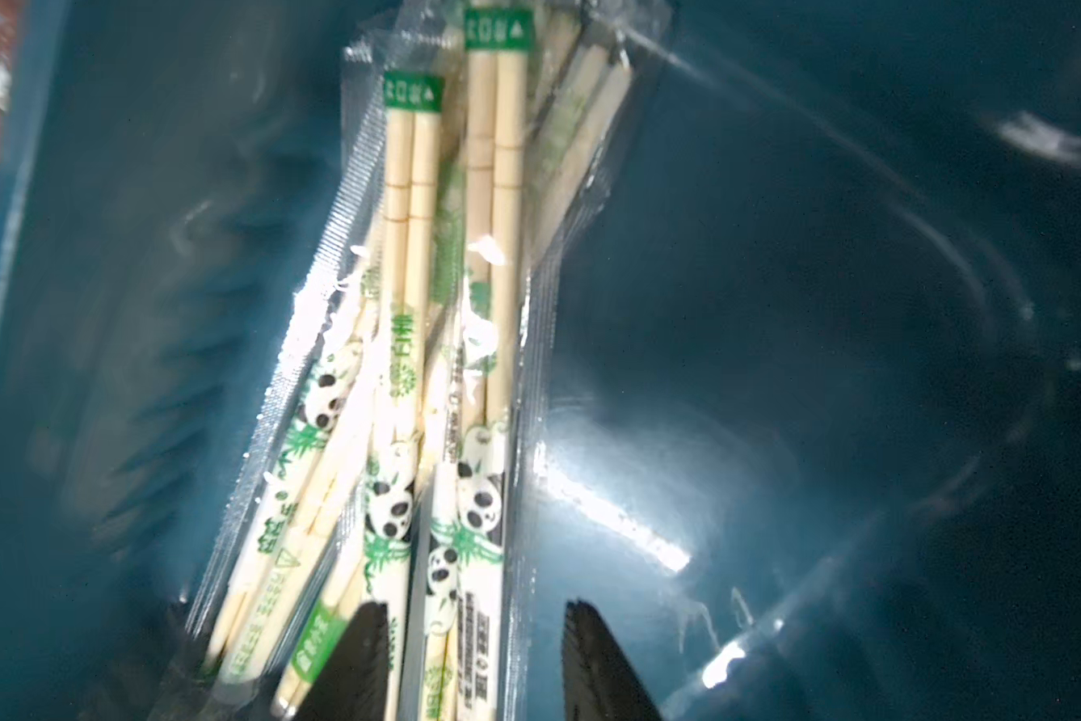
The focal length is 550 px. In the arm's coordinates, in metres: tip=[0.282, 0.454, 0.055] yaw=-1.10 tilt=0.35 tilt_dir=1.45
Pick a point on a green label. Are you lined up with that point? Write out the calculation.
Green label: pixel (497, 29)
Going straight down, the gripper lands at: (513, 517)
Error right in the image ≈ -0.003 m
Error up in the image ≈ 0.093 m
Image right, in the arm's axes = (cos(yaw), sin(yaw)) = (cos(-1.10), sin(-1.10)) = (0.454, -0.891)
Image up, in the arm's axes = (-sin(yaw), cos(yaw)) = (0.891, 0.454)
Move = error right × image right + error up × image up = -0.003 × (0.454, -0.891) + 0.093 × (0.891, 0.454) = (0.082, 0.045) m
Goal = tip + move = (0.282, 0.454) + (0.082, 0.045) = (0.364, 0.499) m
Length of the move = √(0.082² + 0.045²) = 0.094 m
Lined up (within 0.02 m)? 0.094 ≥ 0.02, so no
